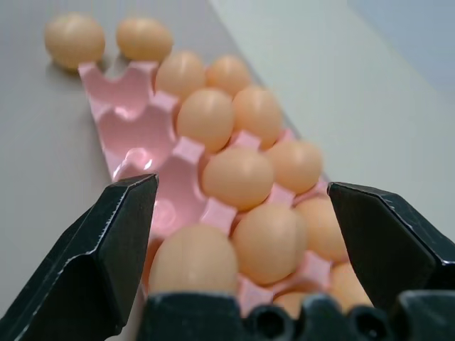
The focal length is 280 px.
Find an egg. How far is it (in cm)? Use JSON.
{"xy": [75, 42], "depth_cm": 20.9}
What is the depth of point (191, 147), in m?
0.18
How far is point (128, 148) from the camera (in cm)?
18.7
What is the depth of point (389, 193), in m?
0.08
